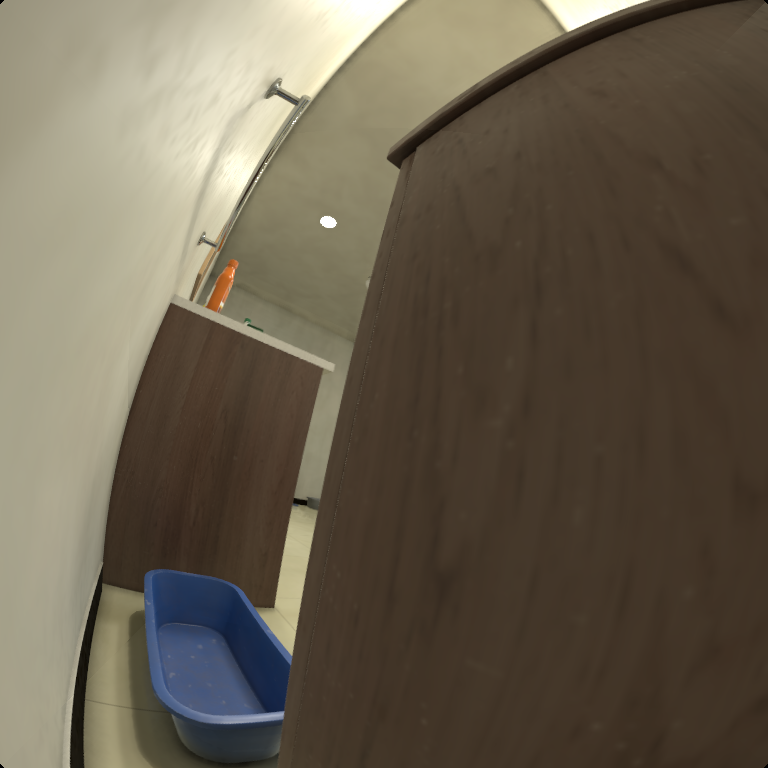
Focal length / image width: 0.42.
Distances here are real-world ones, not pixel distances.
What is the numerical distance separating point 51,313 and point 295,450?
95.4 centimetres

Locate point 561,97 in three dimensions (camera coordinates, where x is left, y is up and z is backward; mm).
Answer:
(-98, 157, -110)

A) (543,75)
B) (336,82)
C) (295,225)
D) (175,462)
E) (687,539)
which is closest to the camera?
(687,539)

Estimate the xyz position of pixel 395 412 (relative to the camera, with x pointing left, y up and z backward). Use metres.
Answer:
(-0.005, -0.012, -0.134)

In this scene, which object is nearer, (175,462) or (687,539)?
(687,539)

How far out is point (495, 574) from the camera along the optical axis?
2.98 inches

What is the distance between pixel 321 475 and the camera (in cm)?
475.6

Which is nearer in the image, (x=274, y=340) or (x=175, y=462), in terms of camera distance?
(x=175, y=462)

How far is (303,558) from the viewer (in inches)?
64.61

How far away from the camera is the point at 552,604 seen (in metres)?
0.06

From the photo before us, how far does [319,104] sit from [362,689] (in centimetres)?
262.2

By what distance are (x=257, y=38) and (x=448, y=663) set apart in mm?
448

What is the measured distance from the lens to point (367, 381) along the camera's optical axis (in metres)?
0.16

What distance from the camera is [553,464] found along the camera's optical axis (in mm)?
76

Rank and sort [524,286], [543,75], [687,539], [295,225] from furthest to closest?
[295,225] → [543,75] → [524,286] → [687,539]

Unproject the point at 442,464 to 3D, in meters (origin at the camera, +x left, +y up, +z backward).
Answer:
(-0.020, -0.027, -0.106)

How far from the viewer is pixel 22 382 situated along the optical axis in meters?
0.11

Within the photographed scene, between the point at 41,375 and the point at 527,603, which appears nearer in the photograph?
the point at 527,603

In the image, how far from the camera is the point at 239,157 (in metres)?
0.61

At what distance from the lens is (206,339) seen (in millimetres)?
895

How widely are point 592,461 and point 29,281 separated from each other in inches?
9.82

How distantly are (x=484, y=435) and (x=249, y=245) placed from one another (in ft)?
12.94

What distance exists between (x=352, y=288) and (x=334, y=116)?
2.28 metres
